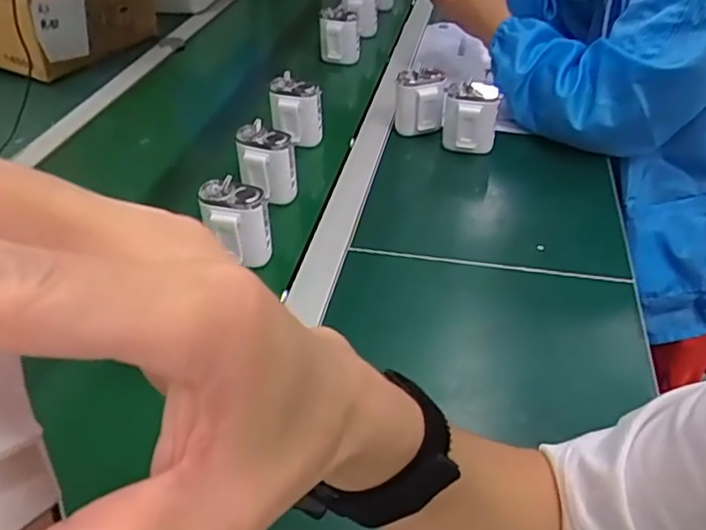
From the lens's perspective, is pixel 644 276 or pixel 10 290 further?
pixel 644 276

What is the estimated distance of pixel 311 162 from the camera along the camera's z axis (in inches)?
34.85

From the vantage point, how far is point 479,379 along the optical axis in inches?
21.18

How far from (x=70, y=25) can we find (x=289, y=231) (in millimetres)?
579

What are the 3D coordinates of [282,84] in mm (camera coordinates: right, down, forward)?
(-94, -242, 832)

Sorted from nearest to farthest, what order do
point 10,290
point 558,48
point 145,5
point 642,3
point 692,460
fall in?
1. point 10,290
2. point 692,460
3. point 642,3
4. point 558,48
5. point 145,5

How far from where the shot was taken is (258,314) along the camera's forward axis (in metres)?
0.14

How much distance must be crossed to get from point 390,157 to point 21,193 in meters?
0.72

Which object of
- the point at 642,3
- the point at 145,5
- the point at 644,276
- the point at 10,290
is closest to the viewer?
the point at 10,290

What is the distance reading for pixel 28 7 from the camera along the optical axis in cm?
96.6

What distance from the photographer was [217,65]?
1.25m

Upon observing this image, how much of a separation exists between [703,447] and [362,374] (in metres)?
0.17

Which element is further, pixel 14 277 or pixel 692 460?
pixel 692 460

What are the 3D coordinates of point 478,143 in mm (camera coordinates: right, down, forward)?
(164, -160, 818)

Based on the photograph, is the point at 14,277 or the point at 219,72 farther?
the point at 219,72

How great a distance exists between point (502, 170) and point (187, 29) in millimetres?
728

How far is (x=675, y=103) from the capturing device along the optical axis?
738 millimetres

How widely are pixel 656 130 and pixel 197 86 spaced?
83.4cm

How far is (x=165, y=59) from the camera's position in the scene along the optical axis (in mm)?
1171

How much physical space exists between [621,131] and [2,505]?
0.79 m

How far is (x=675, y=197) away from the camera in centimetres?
86.9

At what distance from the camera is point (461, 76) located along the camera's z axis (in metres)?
1.11

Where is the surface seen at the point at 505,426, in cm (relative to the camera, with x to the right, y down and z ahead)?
(12.2, 12.9, 49.8)
